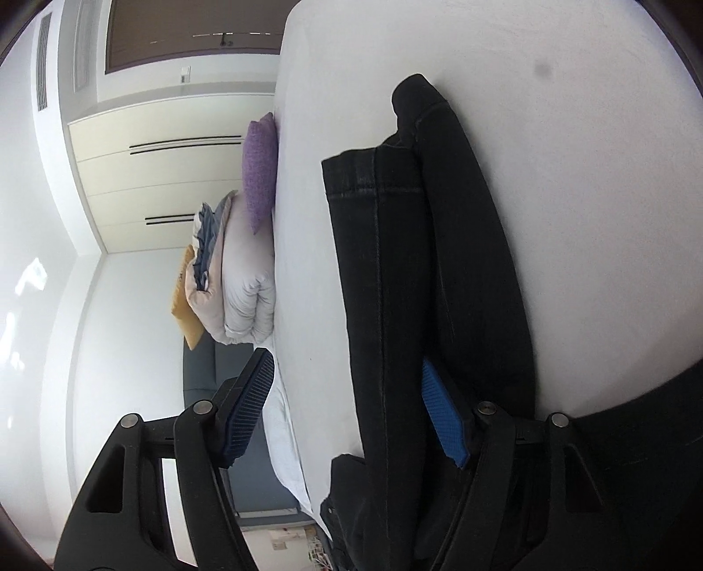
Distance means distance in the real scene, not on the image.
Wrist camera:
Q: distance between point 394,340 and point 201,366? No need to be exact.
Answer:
The Euclidean distance from point 394,340 to point 201,366 measures 1979 millimeters.
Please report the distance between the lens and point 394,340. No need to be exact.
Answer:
Measured from the camera, point 394,340 is 114 millimeters away.
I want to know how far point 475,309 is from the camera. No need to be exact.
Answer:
From where the picture was taken, point 475,309 is about 98 millimeters away.
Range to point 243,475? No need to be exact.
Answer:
The image puts point 243,475 at a depth of 1277 millimeters.
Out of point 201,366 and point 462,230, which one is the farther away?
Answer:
Between point 201,366 and point 462,230, the one lying at greater depth is point 201,366.
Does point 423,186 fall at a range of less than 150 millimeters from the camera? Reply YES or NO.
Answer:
YES
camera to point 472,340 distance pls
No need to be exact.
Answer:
The depth at point 472,340 is 101 millimeters.
